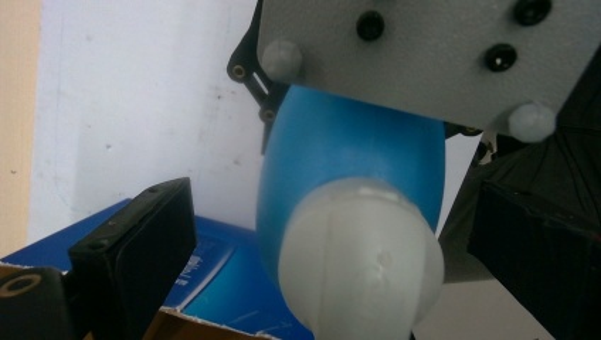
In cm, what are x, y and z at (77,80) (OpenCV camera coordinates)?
(-25.6, -10.4, 34.9)

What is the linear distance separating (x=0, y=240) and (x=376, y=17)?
0.58 m

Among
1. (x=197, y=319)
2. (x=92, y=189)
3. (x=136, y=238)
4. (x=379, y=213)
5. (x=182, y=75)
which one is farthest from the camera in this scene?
(x=92, y=189)

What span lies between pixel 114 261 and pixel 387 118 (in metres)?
0.07

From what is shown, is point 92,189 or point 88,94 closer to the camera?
point 88,94

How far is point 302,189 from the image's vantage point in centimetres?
8.0

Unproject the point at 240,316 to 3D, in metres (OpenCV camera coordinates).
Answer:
(-0.046, 0.112, 0.235)

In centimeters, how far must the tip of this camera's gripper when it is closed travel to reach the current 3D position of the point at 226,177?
27.2

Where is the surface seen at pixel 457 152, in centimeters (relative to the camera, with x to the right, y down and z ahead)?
(17.8, -2.1, 34.9)

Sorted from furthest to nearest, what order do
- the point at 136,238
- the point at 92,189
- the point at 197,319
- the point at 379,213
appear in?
1. the point at 92,189
2. the point at 197,319
3. the point at 136,238
4. the point at 379,213

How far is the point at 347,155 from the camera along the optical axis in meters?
0.08

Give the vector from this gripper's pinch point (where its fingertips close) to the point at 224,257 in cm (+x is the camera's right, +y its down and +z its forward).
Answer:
(-8.6, 7.9, 19.5)

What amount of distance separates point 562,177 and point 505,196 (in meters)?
0.47

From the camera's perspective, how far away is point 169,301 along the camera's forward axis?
23.3 cm

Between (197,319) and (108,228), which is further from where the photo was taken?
(197,319)

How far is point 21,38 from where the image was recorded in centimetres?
34.3

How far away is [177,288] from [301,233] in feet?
0.77

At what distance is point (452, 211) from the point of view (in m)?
0.46

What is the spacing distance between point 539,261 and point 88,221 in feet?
1.17

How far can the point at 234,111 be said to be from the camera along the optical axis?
348 millimetres

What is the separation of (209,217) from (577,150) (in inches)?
20.37

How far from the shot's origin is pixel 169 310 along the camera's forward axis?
0.23m

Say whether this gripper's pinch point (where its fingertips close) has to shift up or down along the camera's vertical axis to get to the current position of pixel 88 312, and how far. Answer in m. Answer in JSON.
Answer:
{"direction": "down", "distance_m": 0.027}

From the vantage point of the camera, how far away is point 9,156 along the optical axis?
393 mm

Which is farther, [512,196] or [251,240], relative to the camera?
[251,240]

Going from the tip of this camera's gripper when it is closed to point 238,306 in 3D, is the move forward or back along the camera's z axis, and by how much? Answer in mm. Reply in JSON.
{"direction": "forward", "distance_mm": 132}

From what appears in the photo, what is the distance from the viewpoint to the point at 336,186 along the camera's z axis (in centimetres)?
7.0
